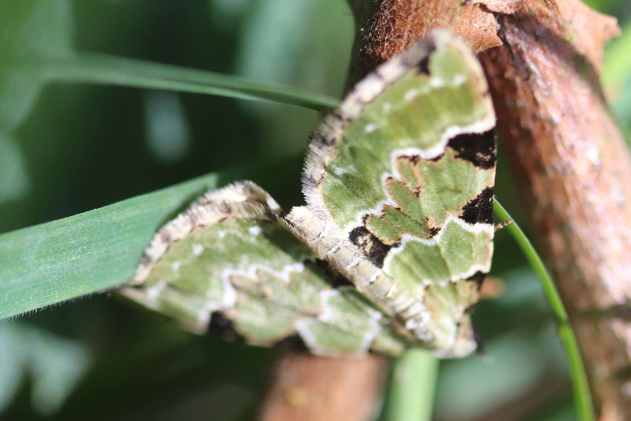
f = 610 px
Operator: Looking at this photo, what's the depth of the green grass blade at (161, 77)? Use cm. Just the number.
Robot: 3.6
